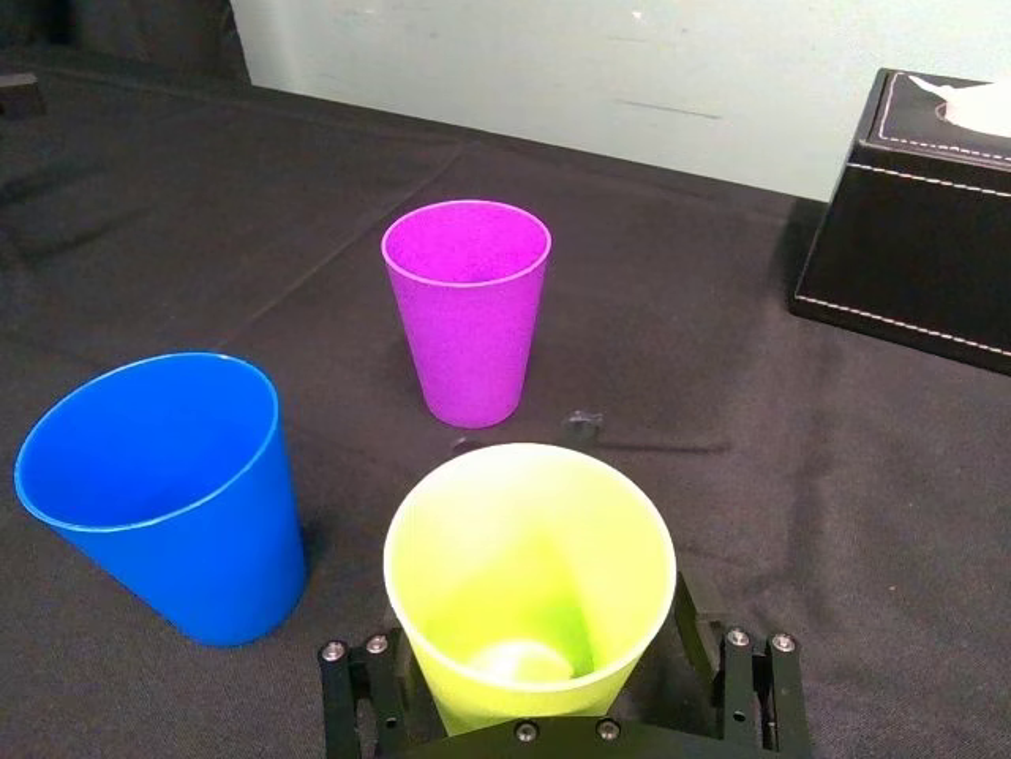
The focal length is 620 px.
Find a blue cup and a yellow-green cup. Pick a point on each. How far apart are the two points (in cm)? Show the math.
Blue cup: at (165, 498), depth ≈ 20.7 cm
Yellow-green cup: at (528, 577), depth ≈ 17.7 cm
Gap across the image ≈ 12.2 cm
Depth gap = 20.7 - 17.7 = 3.0 cm
Total distance = √(gap across the image² + depth gap²) = √(12.2² + 3.0²) = 12.6 cm
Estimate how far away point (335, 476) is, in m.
0.256
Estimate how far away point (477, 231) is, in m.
0.265
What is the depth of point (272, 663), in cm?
20.0
